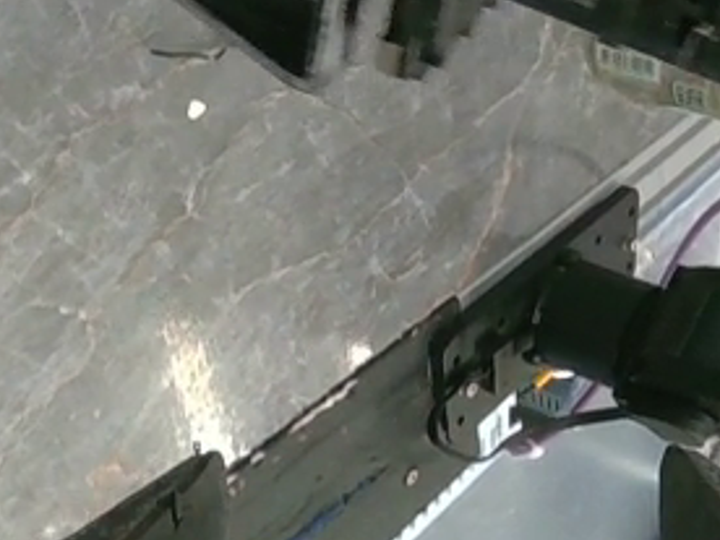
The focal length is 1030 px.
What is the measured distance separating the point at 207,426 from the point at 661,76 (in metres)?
0.293

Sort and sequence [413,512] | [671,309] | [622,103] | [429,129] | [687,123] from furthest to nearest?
[687,123]
[622,103]
[413,512]
[671,309]
[429,129]

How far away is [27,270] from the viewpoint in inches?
12.79

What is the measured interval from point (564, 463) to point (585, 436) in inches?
1.04

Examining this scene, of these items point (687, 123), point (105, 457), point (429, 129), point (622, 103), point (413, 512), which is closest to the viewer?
point (105, 457)

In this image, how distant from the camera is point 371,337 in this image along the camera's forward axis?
0.473 metres

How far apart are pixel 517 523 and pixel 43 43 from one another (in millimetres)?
451

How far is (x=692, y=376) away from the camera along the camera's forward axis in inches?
18.84

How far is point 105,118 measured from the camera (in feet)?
1.083

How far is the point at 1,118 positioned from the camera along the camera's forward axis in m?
0.304

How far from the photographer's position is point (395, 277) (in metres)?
0.472

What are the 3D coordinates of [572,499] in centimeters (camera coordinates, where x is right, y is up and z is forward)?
(15.1, -16.2, 70.5)

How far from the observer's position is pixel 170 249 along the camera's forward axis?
0.366m

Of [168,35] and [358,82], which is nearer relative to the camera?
[168,35]

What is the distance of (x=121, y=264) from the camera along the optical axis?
352 mm

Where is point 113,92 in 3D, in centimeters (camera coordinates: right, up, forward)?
(-7.6, 5.5, 33.0)

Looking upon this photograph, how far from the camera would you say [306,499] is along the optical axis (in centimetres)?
46.7

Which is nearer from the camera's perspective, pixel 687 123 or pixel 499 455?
pixel 499 455

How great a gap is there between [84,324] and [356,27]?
155mm

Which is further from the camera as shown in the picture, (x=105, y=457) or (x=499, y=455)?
(x=499, y=455)

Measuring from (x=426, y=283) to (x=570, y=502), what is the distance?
285 millimetres

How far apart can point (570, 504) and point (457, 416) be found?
21.8cm

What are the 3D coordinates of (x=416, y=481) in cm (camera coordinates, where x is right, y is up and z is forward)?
(3.0, -11.1, 53.3)
